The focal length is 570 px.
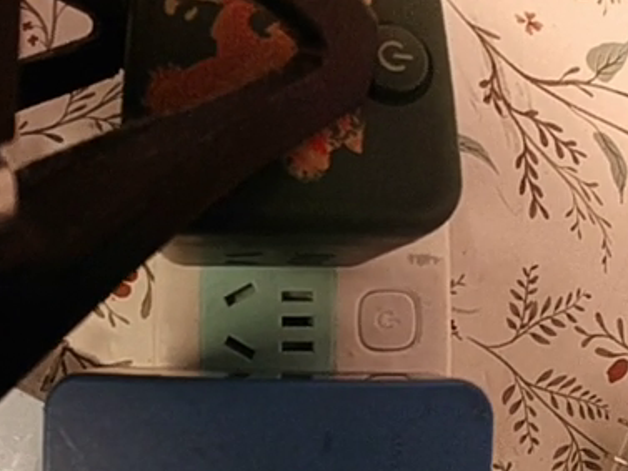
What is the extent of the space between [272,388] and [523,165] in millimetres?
153

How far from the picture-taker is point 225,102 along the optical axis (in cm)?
6.8

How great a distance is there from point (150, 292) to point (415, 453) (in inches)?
4.56

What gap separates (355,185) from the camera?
0.284 feet

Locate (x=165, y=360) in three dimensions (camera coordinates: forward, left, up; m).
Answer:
(0.161, 0.044, -0.037)

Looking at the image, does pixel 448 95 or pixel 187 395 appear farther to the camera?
pixel 448 95

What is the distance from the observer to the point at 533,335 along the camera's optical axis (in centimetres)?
18.1

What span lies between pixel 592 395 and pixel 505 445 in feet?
0.126

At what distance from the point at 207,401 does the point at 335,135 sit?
0.147ft

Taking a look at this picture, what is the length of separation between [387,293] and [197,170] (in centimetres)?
10.5

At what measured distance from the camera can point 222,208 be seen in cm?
8.4

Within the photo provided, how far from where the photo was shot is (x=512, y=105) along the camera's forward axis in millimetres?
193

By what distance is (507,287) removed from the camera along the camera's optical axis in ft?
0.597

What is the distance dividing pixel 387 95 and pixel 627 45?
0.180m

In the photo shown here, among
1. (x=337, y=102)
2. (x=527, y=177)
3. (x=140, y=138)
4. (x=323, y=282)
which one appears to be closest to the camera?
(x=140, y=138)

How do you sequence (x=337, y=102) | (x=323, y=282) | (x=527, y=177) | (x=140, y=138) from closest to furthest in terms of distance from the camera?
(x=140, y=138)
(x=337, y=102)
(x=323, y=282)
(x=527, y=177)

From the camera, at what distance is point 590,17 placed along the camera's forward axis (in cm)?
20.8

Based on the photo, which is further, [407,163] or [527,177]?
[527,177]

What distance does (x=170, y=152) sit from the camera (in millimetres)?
60

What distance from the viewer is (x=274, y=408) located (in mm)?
66

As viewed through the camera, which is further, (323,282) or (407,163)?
(323,282)

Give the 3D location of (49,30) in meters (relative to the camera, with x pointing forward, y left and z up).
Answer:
(0.172, 0.089, 0.072)

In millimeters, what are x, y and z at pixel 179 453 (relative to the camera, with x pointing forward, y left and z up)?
(64, 16, -26)
